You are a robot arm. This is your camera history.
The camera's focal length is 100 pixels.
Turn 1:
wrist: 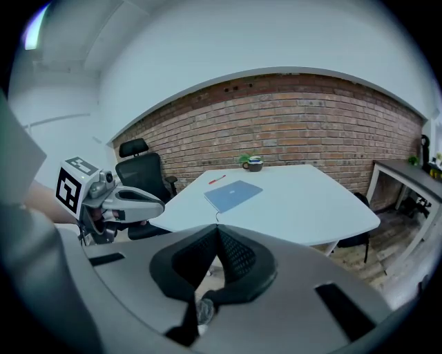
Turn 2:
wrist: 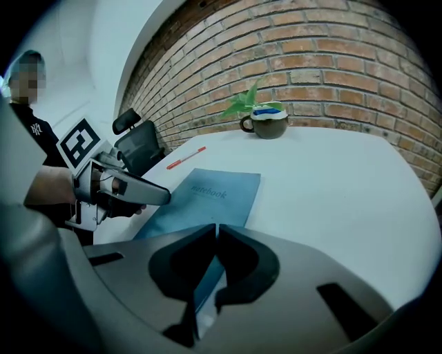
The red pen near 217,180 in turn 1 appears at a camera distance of 24.9 inches.
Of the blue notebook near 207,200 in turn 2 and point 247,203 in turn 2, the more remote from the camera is the blue notebook near 207,200 in turn 2.
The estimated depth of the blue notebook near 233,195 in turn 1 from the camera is 17.1 inches.
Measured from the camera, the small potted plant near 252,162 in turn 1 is 25.1 inches away.
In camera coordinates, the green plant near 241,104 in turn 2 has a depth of 9.0 inches.
